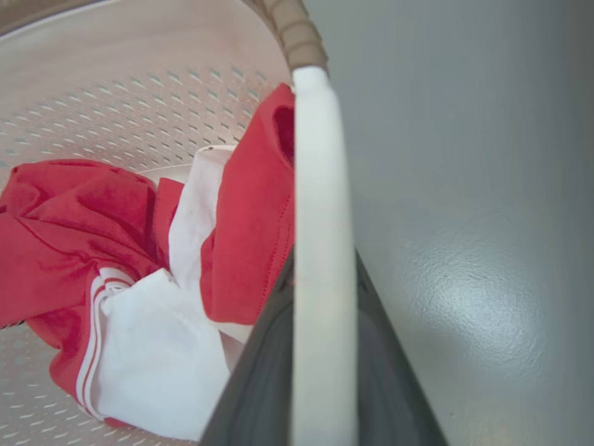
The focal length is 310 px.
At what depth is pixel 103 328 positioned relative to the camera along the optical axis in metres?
0.172

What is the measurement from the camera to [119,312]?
172 millimetres

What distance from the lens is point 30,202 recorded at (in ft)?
0.604

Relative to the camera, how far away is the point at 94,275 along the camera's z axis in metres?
0.178

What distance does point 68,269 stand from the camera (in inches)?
7.09

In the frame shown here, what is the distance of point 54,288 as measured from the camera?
0.180 meters

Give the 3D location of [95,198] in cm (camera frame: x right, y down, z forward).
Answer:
(-12.4, -1.5, 19.0)

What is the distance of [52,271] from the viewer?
0.591 feet

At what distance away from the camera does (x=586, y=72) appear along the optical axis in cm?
19.2

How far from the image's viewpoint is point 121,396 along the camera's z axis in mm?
171

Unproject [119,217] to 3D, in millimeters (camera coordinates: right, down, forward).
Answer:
(-112, -3, 194)
